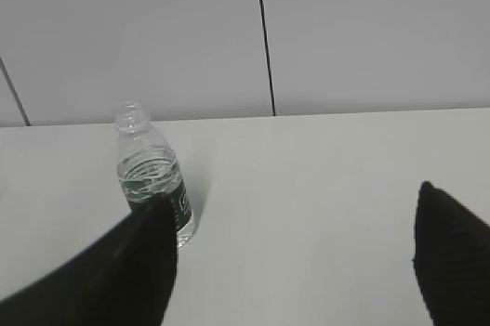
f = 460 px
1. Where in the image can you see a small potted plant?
I don't see the small potted plant anywhere in the frame.
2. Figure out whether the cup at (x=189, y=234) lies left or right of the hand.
The camera can't see the cup from here.
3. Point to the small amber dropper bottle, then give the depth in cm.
I can't spot any small amber dropper bottle.
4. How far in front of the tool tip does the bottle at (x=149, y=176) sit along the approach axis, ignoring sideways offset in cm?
About 29.5 cm along the axis.
